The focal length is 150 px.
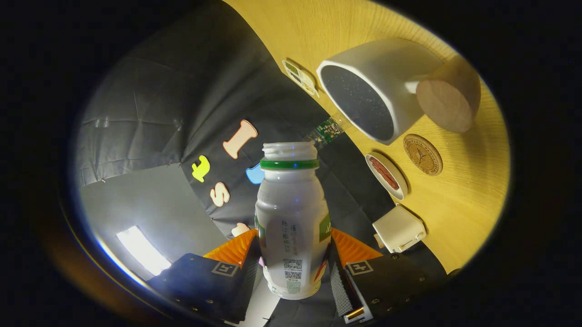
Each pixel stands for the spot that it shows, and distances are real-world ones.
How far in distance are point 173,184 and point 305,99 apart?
4.687 ft

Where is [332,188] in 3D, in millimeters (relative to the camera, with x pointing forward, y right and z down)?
(798, 205, 119)

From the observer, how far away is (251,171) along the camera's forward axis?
905 mm

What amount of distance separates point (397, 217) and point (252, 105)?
3.156 ft

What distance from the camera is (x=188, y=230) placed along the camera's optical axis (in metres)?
1.059

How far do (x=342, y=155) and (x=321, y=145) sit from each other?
14.44 inches

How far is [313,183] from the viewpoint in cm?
9.2

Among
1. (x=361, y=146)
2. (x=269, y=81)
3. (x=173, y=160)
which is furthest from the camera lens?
(x=173, y=160)

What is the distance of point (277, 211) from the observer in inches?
3.32

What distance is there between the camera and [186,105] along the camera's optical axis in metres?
0.659

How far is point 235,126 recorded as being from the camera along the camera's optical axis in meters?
0.849

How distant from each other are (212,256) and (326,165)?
0.752 metres

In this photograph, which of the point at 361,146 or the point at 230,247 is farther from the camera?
the point at 361,146

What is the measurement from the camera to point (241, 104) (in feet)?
2.606

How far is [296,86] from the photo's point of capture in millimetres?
723

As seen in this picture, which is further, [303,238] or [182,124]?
[182,124]

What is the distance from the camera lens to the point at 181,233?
3.253 ft

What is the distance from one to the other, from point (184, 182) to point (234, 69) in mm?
1141

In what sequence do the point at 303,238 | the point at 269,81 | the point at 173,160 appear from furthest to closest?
the point at 173,160, the point at 269,81, the point at 303,238

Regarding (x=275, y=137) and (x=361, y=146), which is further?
(x=275, y=137)

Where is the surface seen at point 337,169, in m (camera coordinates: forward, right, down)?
(0.774, 0.226, -0.001)

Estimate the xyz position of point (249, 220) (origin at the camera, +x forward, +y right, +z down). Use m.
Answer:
(1.008, -0.335, 0.438)

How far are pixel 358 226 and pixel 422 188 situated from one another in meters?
0.648
